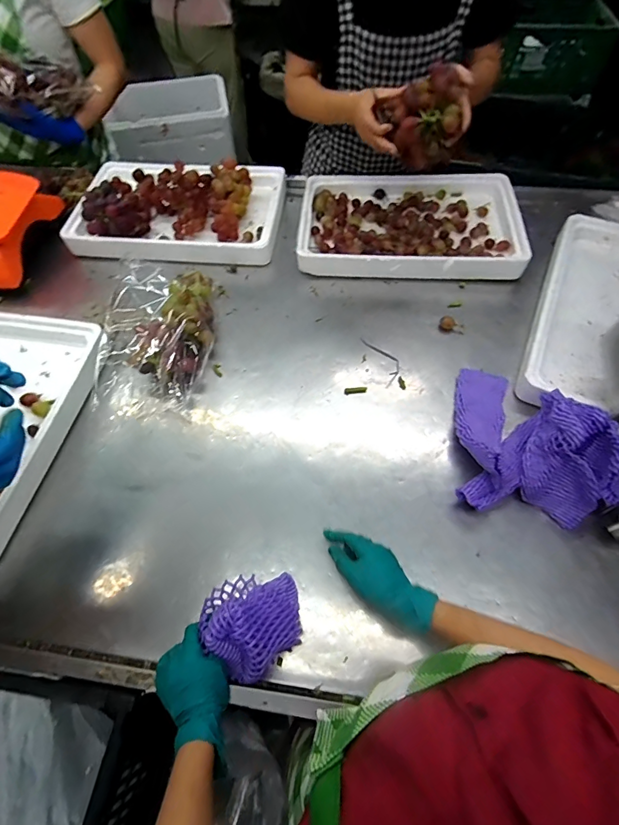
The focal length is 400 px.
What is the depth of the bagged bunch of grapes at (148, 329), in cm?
73.0
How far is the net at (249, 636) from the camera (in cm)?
50.4
